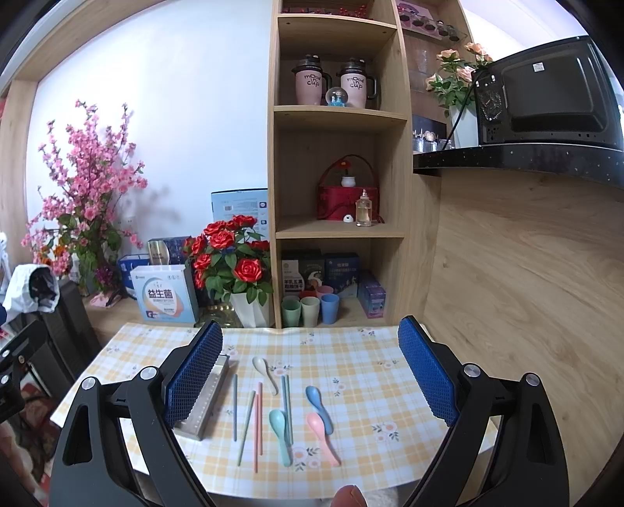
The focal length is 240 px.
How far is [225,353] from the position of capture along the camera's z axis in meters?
0.698

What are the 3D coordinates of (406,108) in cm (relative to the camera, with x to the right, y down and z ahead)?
(30.9, -47.6, 60.7)

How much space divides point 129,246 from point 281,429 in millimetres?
1195

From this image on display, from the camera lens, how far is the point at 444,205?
0.682 m

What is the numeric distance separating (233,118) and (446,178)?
2.941ft

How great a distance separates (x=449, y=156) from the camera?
46.4 centimetres

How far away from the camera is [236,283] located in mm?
705

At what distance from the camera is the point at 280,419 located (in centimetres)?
46.0

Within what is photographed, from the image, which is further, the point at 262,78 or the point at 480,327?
the point at 262,78

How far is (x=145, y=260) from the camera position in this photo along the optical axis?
39.39 inches

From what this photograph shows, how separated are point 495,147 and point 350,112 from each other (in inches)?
16.99

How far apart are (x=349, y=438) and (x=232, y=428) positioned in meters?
0.265

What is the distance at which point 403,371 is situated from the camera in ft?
2.012

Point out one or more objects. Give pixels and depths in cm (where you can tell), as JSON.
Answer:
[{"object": "wooden wall", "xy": [527, 292]}, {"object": "blue spoon", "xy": [318, 405], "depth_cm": 50.6}, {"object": "tray", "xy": [204, 405], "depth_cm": 48.8}, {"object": "white spoon", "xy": [265, 372], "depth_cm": 61.8}, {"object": "pink spoon", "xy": [321, 437], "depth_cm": 41.6}, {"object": "teal spoon", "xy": [280, 433], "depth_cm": 42.3}]

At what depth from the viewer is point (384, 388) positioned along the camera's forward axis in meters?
0.556

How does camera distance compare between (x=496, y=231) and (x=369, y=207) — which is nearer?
(x=496, y=231)

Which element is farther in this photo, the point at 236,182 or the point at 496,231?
the point at 236,182

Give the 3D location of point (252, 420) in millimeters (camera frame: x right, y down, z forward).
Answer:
(-129, 379, 464)
